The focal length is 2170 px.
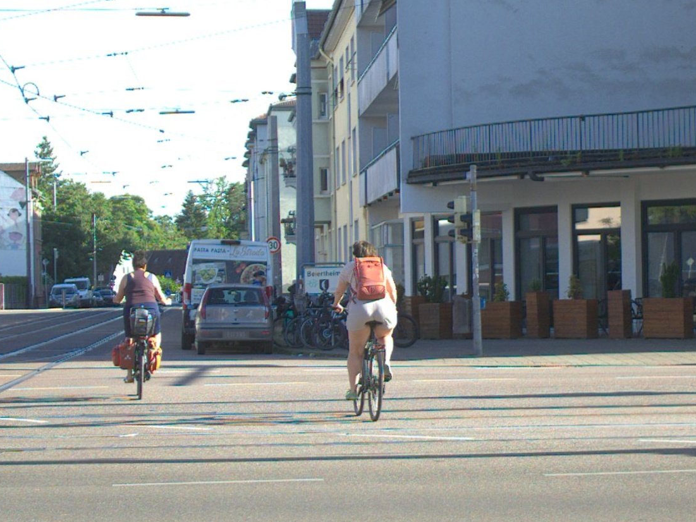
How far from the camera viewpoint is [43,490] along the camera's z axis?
574 inches

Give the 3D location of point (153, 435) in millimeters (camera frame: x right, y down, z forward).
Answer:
(-1762, 1570, 19545)

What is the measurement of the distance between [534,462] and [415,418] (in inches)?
190

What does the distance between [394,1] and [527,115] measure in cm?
1179

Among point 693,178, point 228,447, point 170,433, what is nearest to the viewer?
point 228,447

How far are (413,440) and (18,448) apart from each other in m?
3.36

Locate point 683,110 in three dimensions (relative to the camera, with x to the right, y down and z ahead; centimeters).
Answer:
(810, -361, 5240)

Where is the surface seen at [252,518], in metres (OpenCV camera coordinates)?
(-0.57, 1.53, 12.93)

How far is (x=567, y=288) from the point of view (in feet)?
169

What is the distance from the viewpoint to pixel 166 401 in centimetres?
2441

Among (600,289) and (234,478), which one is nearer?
(234,478)

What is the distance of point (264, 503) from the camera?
13785 mm

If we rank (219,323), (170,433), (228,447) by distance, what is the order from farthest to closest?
(219,323) > (170,433) > (228,447)

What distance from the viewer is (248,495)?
562 inches

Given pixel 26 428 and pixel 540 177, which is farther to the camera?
pixel 540 177

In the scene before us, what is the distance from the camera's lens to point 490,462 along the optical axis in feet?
53.9

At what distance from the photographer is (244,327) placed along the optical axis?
44.0 m

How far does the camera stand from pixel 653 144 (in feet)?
172

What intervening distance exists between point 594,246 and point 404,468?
3475 cm

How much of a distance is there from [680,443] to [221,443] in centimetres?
386

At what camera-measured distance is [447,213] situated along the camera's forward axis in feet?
184

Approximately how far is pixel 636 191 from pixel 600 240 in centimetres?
172
